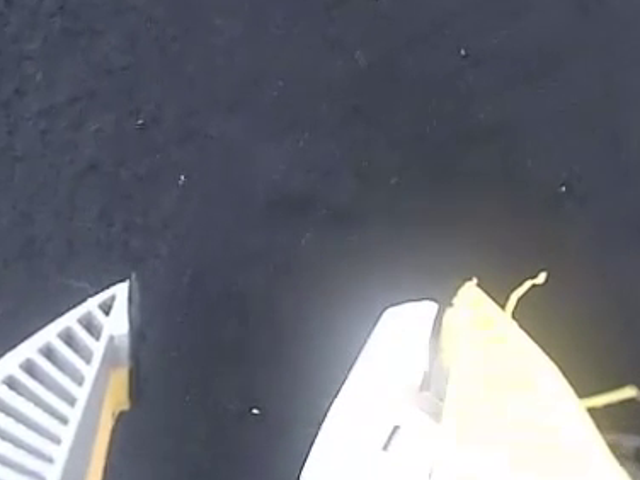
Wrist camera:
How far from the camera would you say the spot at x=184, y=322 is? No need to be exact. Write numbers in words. seventeen centimetres
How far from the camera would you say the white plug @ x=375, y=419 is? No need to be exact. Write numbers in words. seventeen centimetres
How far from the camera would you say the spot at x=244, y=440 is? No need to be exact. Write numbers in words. seventeen centimetres
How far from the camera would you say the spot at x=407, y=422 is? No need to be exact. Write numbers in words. seventeen centimetres
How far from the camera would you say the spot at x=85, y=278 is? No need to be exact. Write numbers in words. seventeen centimetres
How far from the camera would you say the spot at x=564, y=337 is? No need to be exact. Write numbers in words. twenty-one centimetres
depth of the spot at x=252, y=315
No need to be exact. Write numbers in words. eighteen centimetres
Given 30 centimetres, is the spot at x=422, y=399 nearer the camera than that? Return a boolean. true
